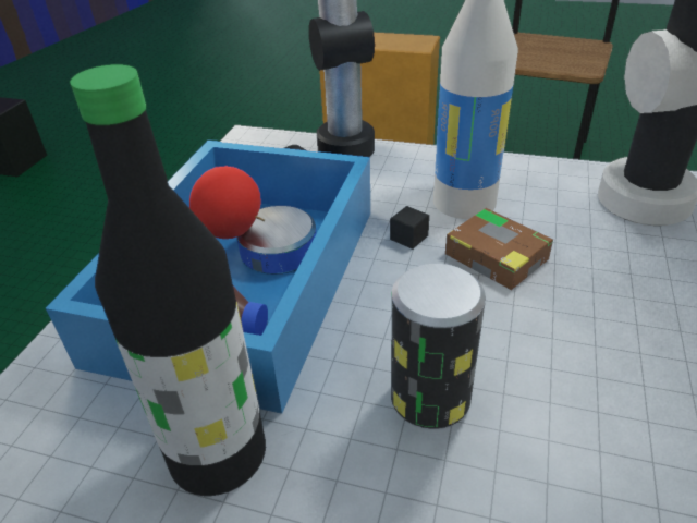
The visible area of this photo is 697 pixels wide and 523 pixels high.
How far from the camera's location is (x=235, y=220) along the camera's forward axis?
0.58m

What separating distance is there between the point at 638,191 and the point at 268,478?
50.4 centimetres

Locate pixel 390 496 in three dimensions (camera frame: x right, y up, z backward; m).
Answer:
(0.030, -0.170, -0.432)

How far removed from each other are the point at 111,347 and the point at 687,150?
608mm

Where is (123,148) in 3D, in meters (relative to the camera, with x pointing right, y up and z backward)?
(-0.108, 0.054, -0.286)

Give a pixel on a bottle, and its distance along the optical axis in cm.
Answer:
(169, 299), 32.1 cm

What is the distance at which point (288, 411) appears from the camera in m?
0.49

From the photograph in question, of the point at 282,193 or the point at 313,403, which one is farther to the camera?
the point at 282,193

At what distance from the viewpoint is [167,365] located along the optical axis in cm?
34.8

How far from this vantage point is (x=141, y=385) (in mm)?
369

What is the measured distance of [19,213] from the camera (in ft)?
8.18

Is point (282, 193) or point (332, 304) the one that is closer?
point (332, 304)

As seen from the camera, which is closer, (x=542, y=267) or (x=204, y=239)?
(x=204, y=239)

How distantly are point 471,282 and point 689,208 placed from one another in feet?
1.26

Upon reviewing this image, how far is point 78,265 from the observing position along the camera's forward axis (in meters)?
2.20

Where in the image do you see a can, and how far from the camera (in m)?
(435, 343), 0.409 m

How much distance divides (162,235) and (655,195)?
0.56 m

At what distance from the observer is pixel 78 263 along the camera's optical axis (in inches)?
87.08

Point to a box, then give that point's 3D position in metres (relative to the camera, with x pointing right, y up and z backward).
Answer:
(499, 247), at (0.154, 0.014, -0.608)

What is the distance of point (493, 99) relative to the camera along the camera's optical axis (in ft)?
1.99
